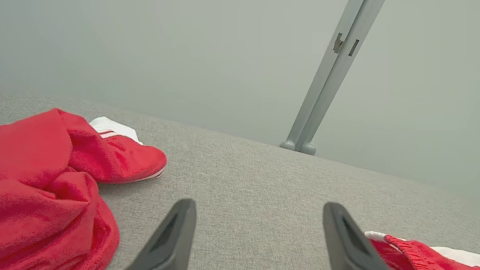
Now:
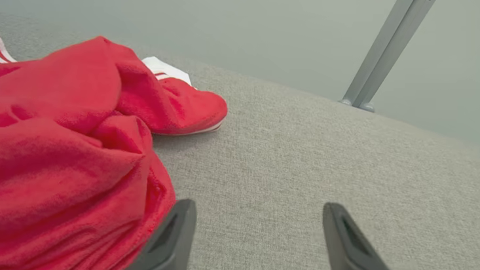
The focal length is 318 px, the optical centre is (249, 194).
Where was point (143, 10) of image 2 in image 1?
[98, 68]
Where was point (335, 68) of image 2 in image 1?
[276, 114]
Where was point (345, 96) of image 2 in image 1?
[288, 138]
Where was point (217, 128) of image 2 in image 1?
[158, 175]
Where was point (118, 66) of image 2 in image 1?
[70, 132]
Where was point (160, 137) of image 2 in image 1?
[107, 186]
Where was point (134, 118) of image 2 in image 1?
[82, 174]
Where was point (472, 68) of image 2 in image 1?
[392, 110]
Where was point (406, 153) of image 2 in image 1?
[326, 187]
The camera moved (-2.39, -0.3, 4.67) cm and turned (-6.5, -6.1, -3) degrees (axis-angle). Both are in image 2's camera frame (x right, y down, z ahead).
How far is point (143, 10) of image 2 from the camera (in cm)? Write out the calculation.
Match in image 1: (98, 68)
Lens distortion: small
Corrected for the turn = (98, 68) rotated by (6.5, 6.1, 3) degrees = (139, 24)
Parallax in y = 24 - 10 = 14 px
Pixels from centre = 24 - 194 = -170 px
Depth = (focal length × move down - pixels from centre × move ahead) / parallax = (318 × (-0.3) - (-170) × 4.67) / 14 = (-95.4 - (-793.9)) / 14 = 698.5 / 14 = 49.9 cm
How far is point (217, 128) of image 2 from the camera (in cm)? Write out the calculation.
Match in image 1: (158, 175)
Lens distortion: small
Corrected for the turn = (158, 175) rotated by (6.5, 6.1, 3) degrees = (195, 135)
Parallax in x = 195 - 217 = -22 px
Pixels from centre = 195 - 249 = -54 px
Depth = (focal length × move right - pixels from centre × move ahead) / parallax = (318 × (-2.39) - (-54) × 4.67) / (-22) = (-760.02 - (-252.18)) / (-22) = -507.84 / (-22) = 23.1 cm
